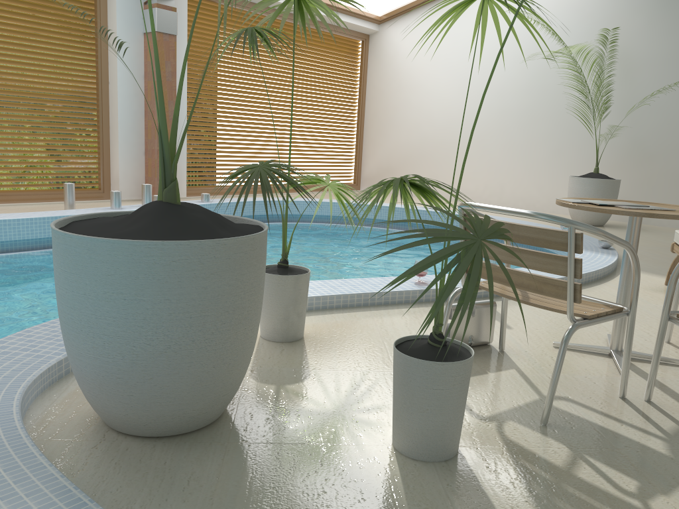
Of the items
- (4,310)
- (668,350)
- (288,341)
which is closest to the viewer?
(288,341)

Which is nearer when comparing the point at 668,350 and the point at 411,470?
the point at 411,470

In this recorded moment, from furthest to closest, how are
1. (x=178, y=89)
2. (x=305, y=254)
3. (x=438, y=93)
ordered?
(x=438, y=93) → (x=305, y=254) → (x=178, y=89)

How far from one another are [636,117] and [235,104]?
6.09 metres

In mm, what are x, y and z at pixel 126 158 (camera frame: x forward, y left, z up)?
(7807, 2821, 1272)

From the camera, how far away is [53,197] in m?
7.38

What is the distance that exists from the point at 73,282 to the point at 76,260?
69mm

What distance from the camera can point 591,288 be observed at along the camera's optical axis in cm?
421

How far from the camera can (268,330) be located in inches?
108

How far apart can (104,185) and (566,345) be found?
281 inches

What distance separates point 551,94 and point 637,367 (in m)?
7.48

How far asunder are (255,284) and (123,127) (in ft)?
21.8

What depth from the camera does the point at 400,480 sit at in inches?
65.7

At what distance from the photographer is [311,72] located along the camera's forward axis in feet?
35.2

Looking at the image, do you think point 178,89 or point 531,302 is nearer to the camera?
point 178,89

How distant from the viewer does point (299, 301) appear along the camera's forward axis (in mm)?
2729

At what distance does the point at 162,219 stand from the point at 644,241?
21.1 feet

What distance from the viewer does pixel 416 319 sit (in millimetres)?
3234

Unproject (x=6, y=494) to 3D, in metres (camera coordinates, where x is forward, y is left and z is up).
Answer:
(1.38, 0.78, -0.56)

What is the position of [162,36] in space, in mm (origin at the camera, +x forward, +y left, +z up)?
(7580, 2278, 2808)

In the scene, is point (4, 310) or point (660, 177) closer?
point (4, 310)

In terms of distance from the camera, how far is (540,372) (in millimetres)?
2552

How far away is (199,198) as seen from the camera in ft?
28.7
